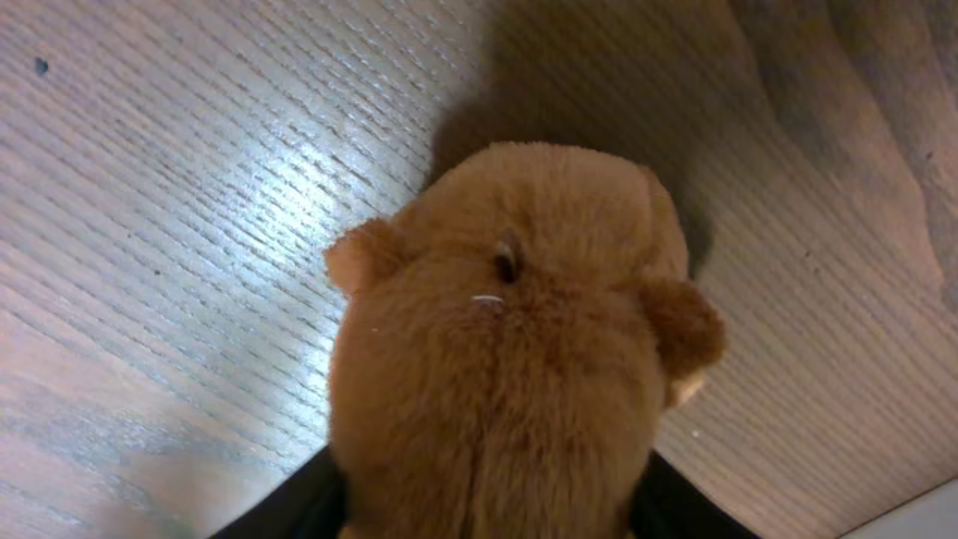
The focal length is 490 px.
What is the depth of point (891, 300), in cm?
14.8
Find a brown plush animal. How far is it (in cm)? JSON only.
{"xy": [530, 334], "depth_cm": 7.0}
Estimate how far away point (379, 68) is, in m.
0.116
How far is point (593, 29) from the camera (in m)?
0.113
